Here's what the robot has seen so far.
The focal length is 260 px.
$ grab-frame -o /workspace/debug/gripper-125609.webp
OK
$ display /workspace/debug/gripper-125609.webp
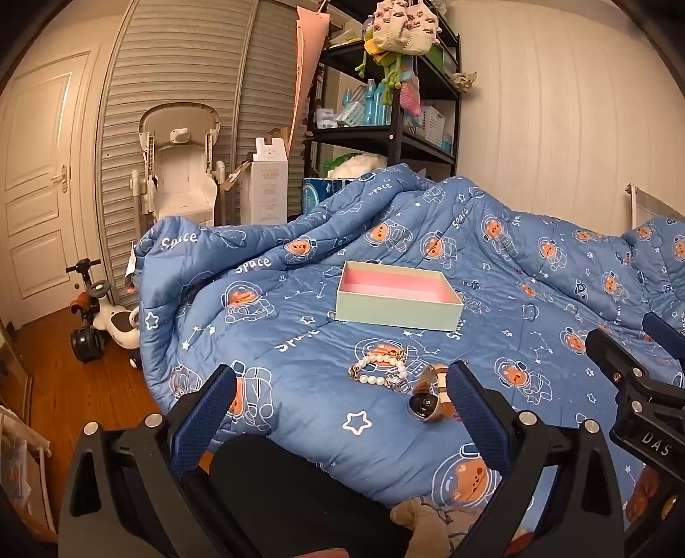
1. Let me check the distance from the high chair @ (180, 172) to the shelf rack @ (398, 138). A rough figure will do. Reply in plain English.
Best guess: 116cm.
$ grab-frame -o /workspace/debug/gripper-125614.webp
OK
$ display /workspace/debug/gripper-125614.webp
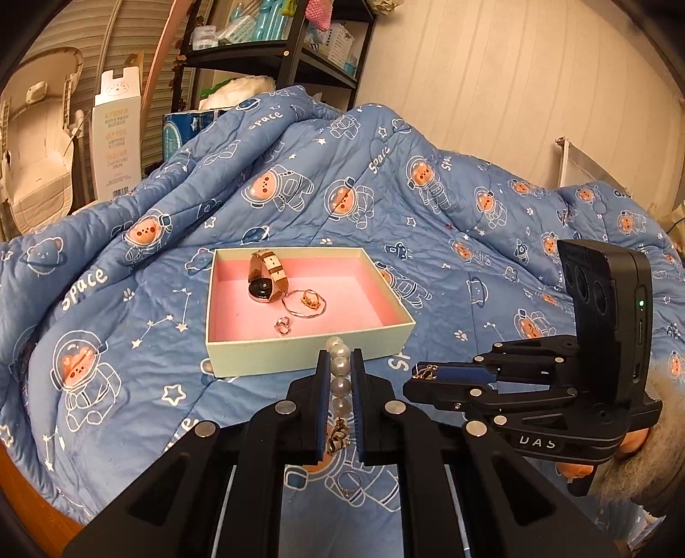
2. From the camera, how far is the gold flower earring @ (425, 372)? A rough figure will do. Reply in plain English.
The depth is 17cm.
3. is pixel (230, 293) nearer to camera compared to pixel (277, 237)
Yes
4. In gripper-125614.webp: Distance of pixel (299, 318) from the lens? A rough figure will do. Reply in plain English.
Pixel (299, 318) sits about 30cm away.
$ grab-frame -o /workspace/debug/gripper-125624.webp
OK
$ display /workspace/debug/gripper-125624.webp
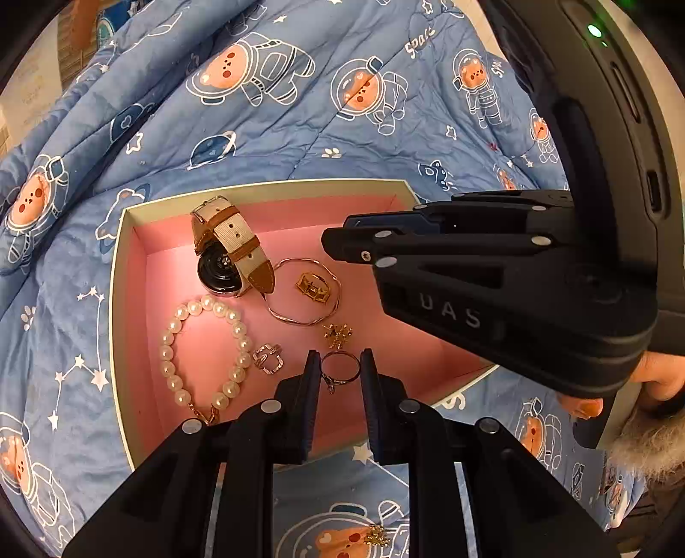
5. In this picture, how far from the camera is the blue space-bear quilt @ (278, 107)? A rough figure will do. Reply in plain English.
About 20cm from the camera.
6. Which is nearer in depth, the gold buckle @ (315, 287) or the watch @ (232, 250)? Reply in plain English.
Pretty sure it's the watch.
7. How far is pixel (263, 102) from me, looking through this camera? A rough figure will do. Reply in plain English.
Somewhere near 19cm.
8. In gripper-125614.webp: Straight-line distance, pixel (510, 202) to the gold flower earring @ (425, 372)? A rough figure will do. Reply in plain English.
61cm or so.
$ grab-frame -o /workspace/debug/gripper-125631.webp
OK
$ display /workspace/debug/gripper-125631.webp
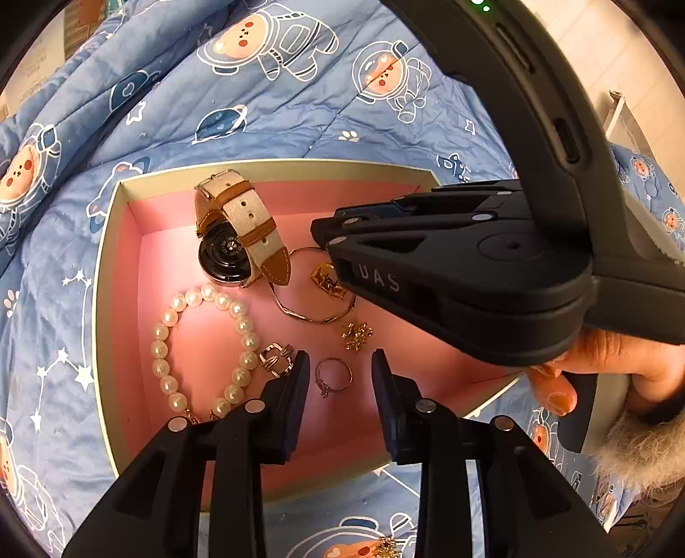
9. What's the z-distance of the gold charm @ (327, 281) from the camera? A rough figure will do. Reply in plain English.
It's 15cm away.
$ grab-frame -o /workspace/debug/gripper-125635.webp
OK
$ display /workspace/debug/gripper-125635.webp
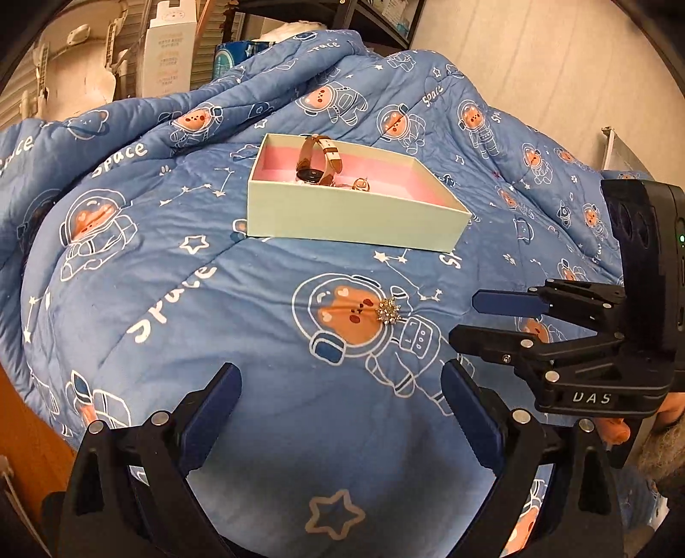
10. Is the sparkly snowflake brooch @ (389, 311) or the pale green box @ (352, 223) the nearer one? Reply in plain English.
The sparkly snowflake brooch is closer to the camera.
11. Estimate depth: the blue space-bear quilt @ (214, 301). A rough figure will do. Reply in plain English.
The camera is 14cm from the blue space-bear quilt @ (214, 301).
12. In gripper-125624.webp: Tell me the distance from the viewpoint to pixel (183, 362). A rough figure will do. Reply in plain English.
13cm.
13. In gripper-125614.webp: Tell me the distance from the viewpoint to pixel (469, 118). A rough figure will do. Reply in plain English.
It's roughly 105cm from the lens.
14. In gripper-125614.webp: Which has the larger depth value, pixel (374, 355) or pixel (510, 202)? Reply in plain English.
I'd go with pixel (510, 202).
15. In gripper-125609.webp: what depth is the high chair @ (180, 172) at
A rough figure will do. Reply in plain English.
Somewhere near 116cm.
